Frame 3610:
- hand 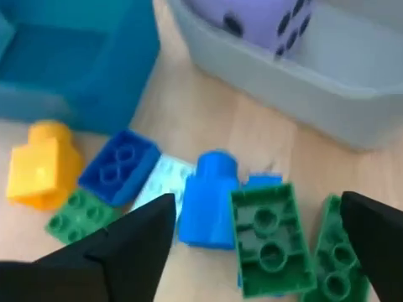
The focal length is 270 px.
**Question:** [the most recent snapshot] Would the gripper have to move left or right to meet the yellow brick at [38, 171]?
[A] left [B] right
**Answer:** A

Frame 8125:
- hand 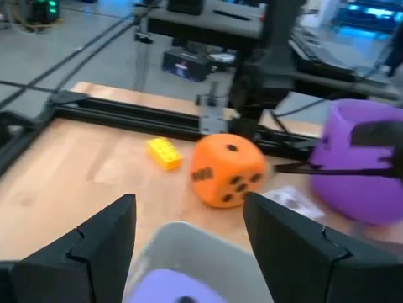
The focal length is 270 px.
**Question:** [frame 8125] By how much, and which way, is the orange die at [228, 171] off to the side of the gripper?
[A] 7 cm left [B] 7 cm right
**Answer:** B

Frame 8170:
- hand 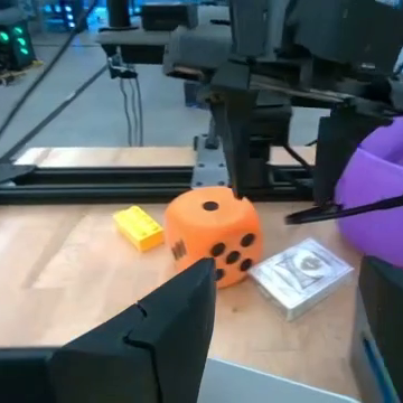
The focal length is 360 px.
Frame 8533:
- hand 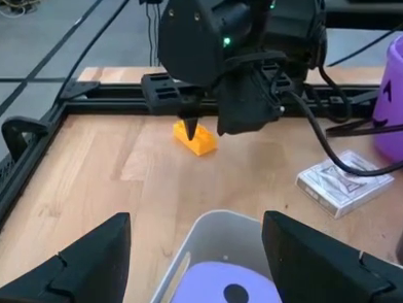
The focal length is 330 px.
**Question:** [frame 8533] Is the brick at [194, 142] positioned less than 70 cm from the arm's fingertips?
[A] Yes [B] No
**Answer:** A

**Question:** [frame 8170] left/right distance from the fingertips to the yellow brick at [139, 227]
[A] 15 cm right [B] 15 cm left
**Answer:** B

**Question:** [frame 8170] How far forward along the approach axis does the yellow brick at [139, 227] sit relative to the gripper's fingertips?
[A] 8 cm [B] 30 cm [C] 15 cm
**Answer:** B

